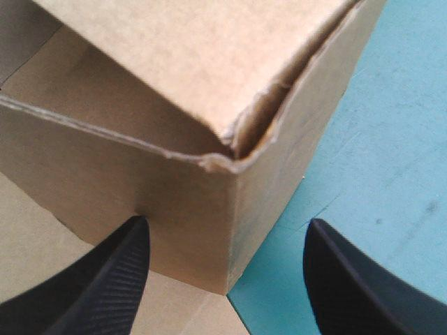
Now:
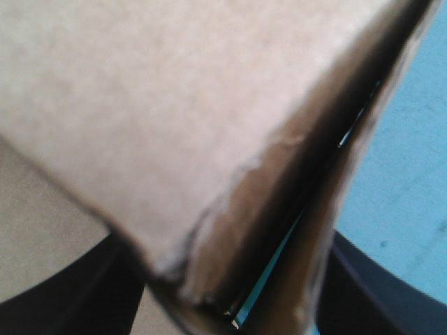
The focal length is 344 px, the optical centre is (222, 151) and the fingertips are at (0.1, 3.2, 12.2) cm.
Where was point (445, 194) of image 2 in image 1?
[432, 178]
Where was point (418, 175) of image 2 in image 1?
[409, 162]
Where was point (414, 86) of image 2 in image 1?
[406, 85]
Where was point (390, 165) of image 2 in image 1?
[384, 154]
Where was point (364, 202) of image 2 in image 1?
[363, 185]
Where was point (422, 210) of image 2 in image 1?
[413, 192]
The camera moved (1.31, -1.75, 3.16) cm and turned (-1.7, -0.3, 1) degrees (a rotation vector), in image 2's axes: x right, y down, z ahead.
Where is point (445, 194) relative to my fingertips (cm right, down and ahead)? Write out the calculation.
Match in image 1: (432, 178)
Lens distortion: small
With the camera's turn undone = (432, 178) rotated by (1.7, 0.3, -1) degrees = (434, 164)
Shift in y = 164 - 194 = -30 px
Pixels from centre = 164 - 151 = 13 px
Depth = (focal length * move down - pixels from centre * move ahead) / shift = (344 * (-1.75) - 13 * 3.16) / (-30) = (-602 - 41.08) / (-30) = -643.08 / (-30) = 21.4 cm
Right of the camera ≈ 13.7 cm
Down from the camera ≈ 2.6 cm
Offset = (right, down, depth) - fingertips = (13.7, 2.6, 21.4) - (0.1, 3.2, 12.2) = (13.6, -0.6, 9.2) cm
If I closed now, would that point be between the fingertips? no
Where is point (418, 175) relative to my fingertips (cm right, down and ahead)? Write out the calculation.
Match in image 1: (409, 162)
Lens distortion: small
With the camera's turn undone = (409, 162) rotated by (1.7, 0.3, -1) degrees = (411, 149)
Shift in y = 149 - 175 = -26 px
Pixels from centre = 149 - 151 = -2 px
Depth = (focal length * move down - pixels from centre * move ahead) / shift = (344 * (-1.75) - (-2) * 3.16) / (-26) = (-602 - (-6.32)) / (-26) = -595.68 / (-26) = 22.9 cm
Right of the camera ≈ 12.8 cm
Down from the camera ≈ 1.6 cm
Offset = (right, down, depth) - fingertips = (12.8, 1.6, 22.9) - (0.1, 3.2, 12.2) = (12.7, -1.6, 10.7) cm
If I closed now, would that point be between the fingertips? no
